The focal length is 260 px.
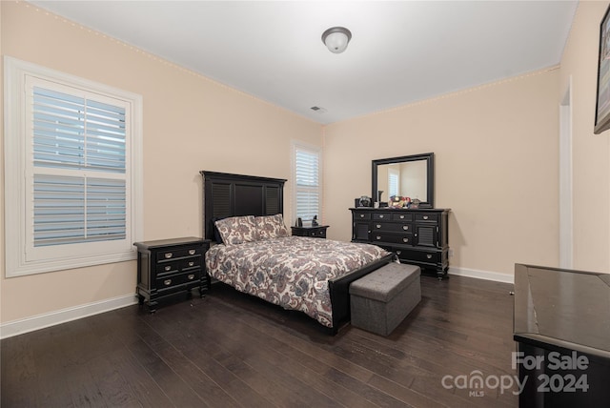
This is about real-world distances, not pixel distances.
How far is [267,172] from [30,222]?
311 cm

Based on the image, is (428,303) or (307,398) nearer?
(307,398)

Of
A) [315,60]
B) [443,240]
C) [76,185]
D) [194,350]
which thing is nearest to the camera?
[194,350]

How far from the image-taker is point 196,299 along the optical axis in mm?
3191

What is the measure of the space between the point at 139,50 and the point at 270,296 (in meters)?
3.31

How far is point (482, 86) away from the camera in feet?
13.0

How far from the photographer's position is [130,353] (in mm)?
2051

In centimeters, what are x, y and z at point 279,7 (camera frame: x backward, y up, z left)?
(-240, 183, 24)

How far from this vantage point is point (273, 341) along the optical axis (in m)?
2.22

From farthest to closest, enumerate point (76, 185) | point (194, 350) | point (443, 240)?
point (443, 240) → point (76, 185) → point (194, 350)

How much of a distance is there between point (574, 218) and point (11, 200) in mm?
5426

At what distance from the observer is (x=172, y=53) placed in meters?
3.22

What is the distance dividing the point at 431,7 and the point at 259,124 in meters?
3.02

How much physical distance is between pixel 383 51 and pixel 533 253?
3393 mm

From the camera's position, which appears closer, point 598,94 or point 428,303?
point 598,94

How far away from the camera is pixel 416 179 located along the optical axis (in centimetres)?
457

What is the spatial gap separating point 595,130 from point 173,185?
4088 millimetres

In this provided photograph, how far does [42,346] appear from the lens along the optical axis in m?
2.14

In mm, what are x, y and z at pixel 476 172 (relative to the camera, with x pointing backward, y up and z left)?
(-4043, 501, -2684)

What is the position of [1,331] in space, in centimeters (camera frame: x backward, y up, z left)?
(-225, -111, 265)

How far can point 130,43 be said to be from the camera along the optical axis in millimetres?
3016

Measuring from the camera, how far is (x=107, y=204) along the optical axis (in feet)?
9.36

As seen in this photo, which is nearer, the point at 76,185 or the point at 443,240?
the point at 76,185
